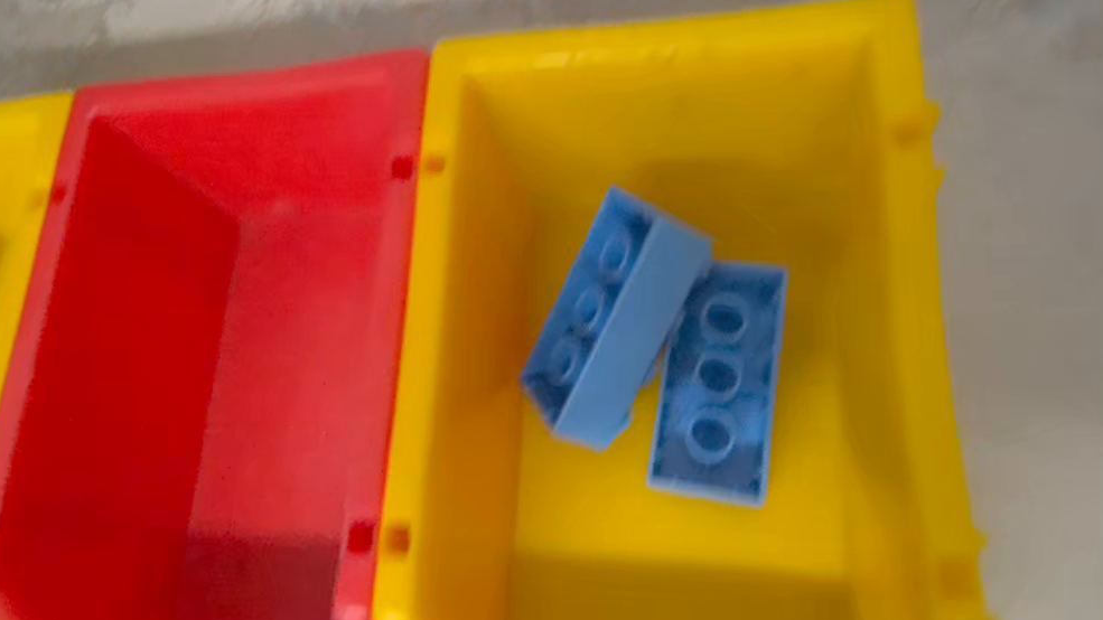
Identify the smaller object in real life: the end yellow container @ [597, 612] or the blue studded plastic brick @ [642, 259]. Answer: blue studded plastic brick
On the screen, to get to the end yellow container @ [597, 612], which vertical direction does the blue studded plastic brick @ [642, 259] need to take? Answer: down
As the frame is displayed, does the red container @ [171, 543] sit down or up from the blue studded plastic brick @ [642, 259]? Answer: down
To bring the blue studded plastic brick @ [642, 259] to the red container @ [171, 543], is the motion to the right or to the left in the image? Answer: left
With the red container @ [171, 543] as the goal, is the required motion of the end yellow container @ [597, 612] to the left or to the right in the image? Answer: left
